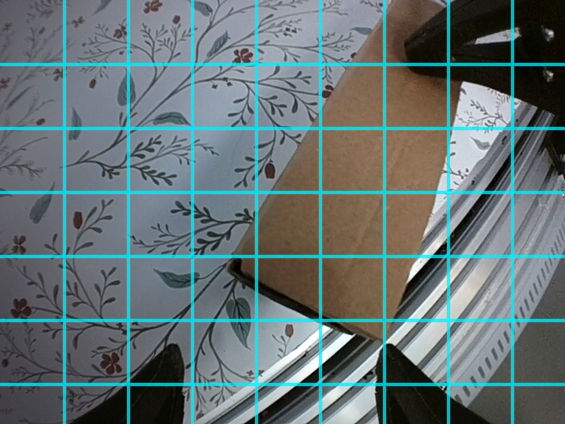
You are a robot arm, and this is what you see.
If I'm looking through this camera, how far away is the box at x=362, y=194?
approximately 4 in
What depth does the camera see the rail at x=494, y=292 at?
approximately 9 in
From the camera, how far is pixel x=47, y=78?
approximately 7 in
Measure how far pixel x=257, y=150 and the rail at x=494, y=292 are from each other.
approximately 9 in
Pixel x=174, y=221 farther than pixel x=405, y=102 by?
approximately 3 in
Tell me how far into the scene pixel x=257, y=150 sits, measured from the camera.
approximately 8 in
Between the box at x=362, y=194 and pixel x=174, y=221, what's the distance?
approximately 5 in
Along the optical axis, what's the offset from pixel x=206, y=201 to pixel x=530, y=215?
approximately 2 in
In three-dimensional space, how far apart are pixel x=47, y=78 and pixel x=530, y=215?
approximately 18 in
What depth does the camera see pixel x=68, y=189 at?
approximately 7 in
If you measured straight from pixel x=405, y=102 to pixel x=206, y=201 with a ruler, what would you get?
approximately 5 in
